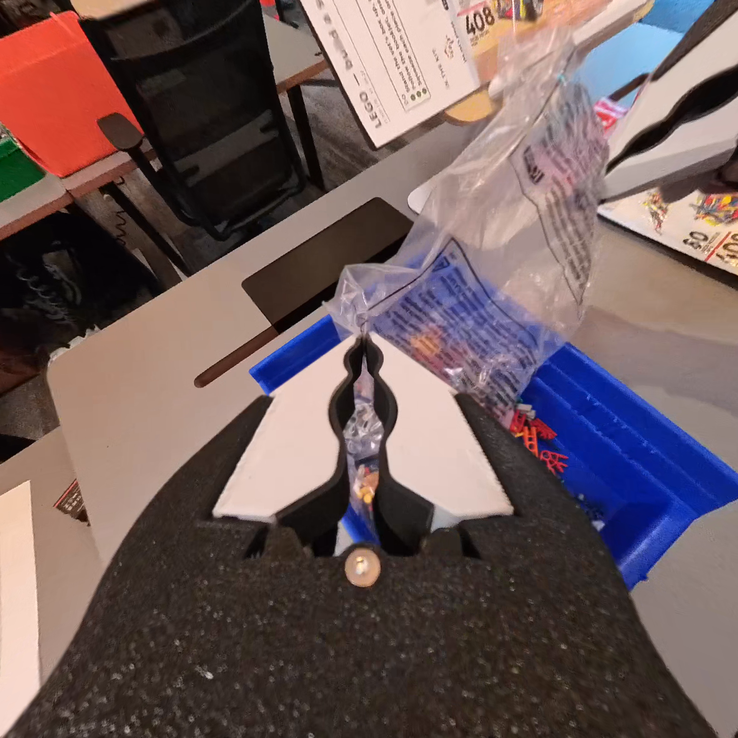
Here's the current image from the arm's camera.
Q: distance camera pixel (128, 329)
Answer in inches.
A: The camera is 16.8 in from pixel (128, 329).
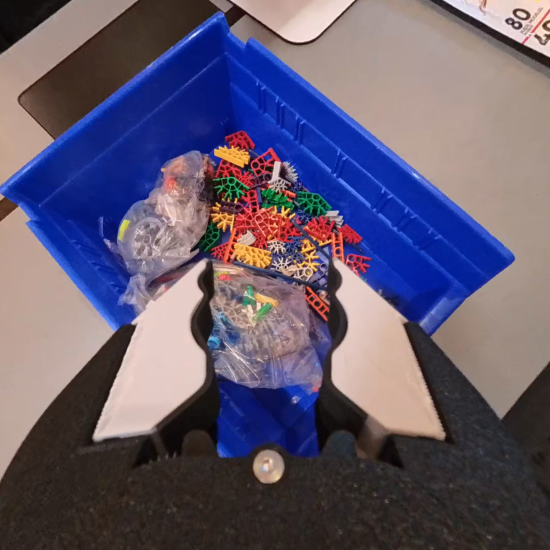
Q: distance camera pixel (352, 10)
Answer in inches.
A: The camera is 13.9 in from pixel (352, 10).
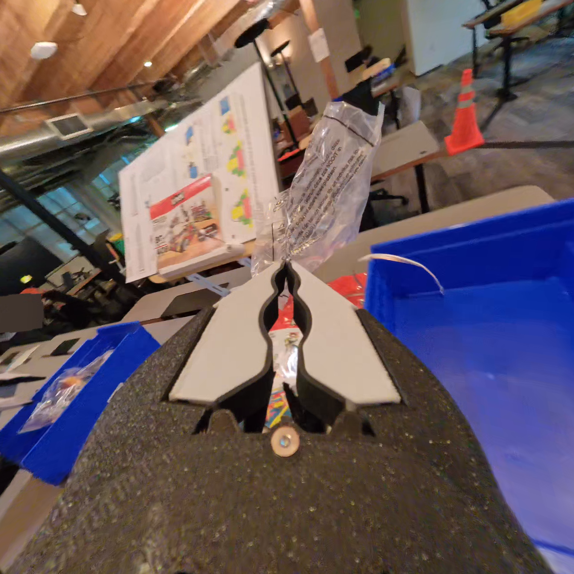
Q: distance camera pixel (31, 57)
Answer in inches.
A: The camera is 117.3 in from pixel (31, 57).
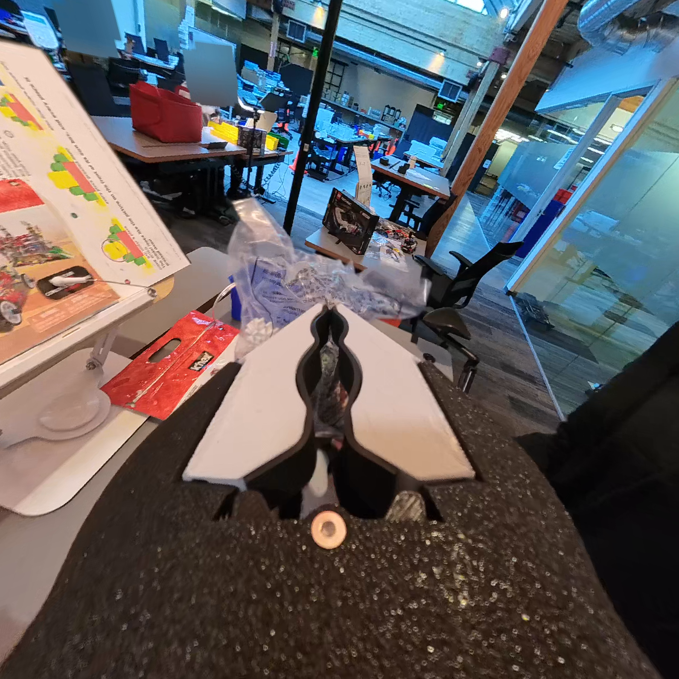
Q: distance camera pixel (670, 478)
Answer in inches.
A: The camera is 10.4 in from pixel (670, 478).
